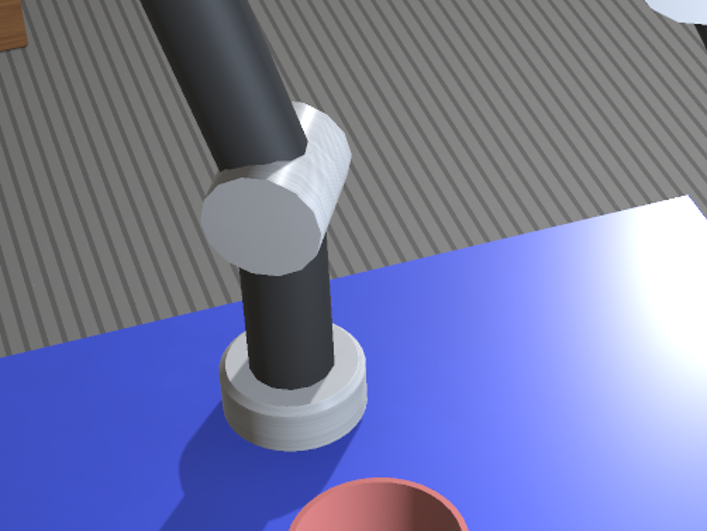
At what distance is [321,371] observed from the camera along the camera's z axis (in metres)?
1.033

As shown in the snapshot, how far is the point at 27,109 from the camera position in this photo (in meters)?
2.436

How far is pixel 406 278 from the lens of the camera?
3.796 ft

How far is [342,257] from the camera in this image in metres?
2.177

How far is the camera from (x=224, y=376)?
41.13 inches

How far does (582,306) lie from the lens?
1130 mm

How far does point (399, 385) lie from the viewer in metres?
1.082

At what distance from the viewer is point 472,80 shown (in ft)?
8.037

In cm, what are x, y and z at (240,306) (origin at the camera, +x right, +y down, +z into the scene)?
(-7.0, 2.5, 114.2)

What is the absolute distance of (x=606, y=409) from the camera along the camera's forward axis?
106.0 centimetres
